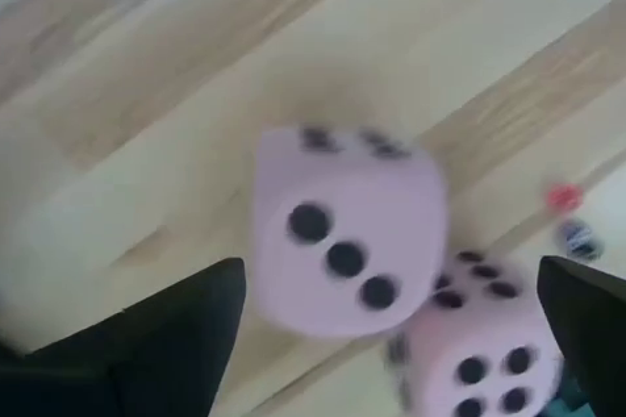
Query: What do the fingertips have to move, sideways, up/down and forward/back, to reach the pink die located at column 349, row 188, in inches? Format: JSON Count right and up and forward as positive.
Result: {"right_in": -0.6, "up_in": 0.2, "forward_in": 2.1}
